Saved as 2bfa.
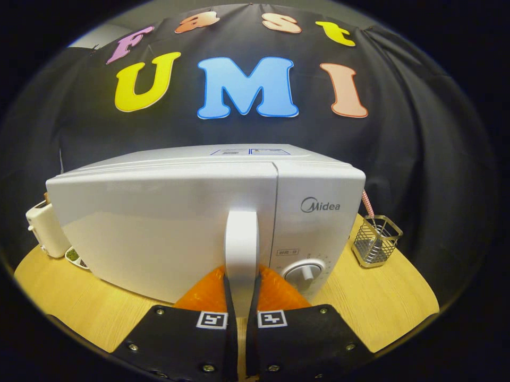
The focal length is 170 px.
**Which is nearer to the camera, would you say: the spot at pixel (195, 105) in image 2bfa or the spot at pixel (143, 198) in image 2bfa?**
spot at pixel (143, 198) in image 2bfa

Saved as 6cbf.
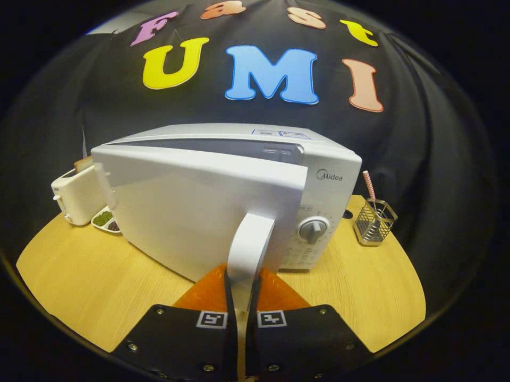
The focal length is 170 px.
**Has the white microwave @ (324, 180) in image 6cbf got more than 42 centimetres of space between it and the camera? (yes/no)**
No.

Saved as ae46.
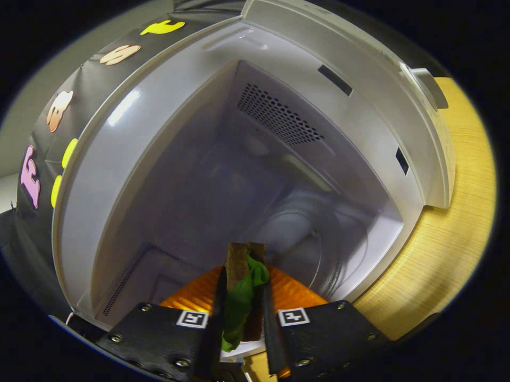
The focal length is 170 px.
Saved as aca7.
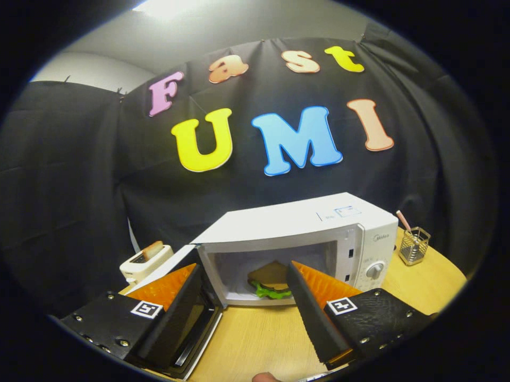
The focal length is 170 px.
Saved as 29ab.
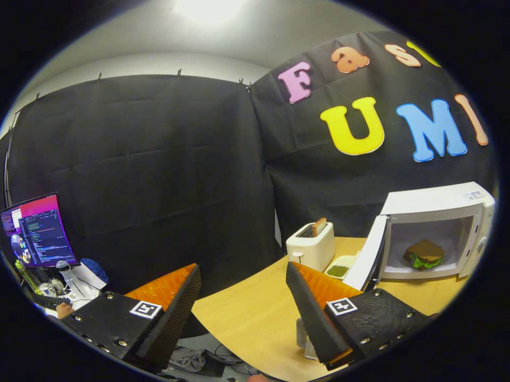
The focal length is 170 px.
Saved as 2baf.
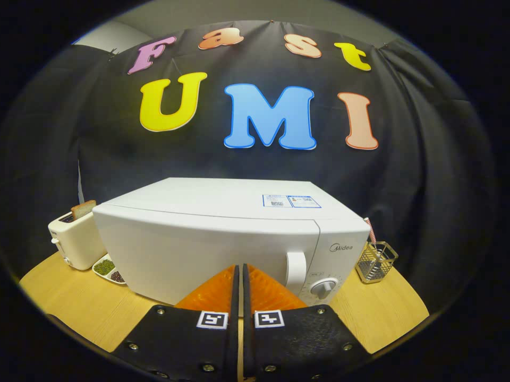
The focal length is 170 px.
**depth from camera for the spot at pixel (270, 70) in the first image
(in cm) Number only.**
46.5

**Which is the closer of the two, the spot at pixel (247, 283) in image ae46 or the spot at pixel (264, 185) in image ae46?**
spot at pixel (247, 283) in image ae46

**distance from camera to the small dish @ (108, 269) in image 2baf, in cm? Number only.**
29.8

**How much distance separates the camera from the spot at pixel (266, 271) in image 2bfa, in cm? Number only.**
12.1

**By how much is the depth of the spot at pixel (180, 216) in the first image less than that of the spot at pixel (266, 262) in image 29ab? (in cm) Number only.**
89.9

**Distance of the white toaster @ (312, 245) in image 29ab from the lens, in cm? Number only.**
48.9

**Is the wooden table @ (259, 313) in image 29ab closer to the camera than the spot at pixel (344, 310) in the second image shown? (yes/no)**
No.

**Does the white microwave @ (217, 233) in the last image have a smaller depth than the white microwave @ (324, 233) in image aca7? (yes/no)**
Yes.

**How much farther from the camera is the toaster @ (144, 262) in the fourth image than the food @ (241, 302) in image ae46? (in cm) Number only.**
29.4

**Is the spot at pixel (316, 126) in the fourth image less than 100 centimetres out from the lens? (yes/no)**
Yes.

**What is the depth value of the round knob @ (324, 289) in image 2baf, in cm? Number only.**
18.2

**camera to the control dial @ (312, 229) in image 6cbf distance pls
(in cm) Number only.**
21.0

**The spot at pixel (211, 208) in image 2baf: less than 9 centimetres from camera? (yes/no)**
No.

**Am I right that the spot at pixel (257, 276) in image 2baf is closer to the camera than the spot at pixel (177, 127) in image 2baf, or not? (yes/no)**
Yes.

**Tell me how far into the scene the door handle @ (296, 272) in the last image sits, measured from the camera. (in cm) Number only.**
15.4

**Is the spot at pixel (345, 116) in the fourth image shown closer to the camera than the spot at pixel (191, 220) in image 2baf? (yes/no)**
No.

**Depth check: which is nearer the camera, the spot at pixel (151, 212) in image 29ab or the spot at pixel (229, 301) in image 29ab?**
spot at pixel (229, 301) in image 29ab

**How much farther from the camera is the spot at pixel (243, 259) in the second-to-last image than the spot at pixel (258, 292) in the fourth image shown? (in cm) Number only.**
60.3

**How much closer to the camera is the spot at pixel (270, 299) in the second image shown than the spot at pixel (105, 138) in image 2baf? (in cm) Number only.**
48.5

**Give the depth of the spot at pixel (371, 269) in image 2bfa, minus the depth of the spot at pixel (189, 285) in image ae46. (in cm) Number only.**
17.7

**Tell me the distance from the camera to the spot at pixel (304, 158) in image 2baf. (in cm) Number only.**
61.3

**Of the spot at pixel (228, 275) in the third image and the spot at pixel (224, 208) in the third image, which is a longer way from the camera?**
spot at pixel (224, 208) in the third image

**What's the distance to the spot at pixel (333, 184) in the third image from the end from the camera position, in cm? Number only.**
67.1

